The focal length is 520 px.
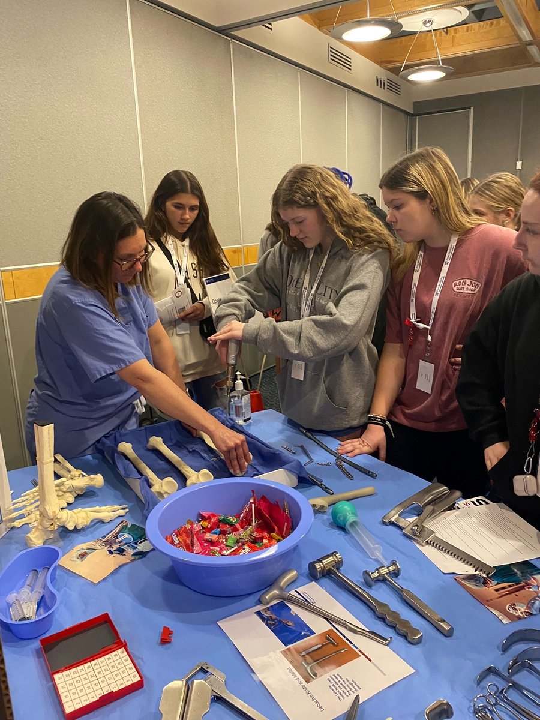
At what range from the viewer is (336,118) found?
17.5ft

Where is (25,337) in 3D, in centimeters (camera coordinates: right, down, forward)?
(-128, -12, 274)

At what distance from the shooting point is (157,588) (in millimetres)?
1054

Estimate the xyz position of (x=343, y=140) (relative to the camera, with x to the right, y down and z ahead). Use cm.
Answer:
(78, -232, 552)

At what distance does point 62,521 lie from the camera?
1.23 metres

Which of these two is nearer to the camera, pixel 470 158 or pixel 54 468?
pixel 54 468

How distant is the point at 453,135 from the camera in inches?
278

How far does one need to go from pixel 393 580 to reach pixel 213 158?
3.44 m

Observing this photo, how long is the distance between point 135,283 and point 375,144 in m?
5.42

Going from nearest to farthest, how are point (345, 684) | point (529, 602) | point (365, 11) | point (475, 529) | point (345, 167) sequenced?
point (345, 684)
point (529, 602)
point (475, 529)
point (365, 11)
point (345, 167)

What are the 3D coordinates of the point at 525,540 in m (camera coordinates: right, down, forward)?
(0.56, 0.40, 1.14)

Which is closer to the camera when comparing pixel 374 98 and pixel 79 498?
pixel 79 498

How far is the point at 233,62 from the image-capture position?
3879mm

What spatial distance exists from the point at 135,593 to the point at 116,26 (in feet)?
10.1

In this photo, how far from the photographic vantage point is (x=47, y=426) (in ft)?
3.73

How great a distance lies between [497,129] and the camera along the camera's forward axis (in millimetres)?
6711

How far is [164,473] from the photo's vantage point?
1.47 meters

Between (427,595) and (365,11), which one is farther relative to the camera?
(365,11)

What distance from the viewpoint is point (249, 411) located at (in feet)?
6.29

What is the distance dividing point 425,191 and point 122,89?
2.23 m

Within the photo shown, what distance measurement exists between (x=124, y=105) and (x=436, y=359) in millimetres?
2452

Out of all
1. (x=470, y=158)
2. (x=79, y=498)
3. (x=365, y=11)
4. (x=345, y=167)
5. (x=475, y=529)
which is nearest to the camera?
(x=475, y=529)

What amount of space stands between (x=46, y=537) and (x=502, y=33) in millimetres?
6353
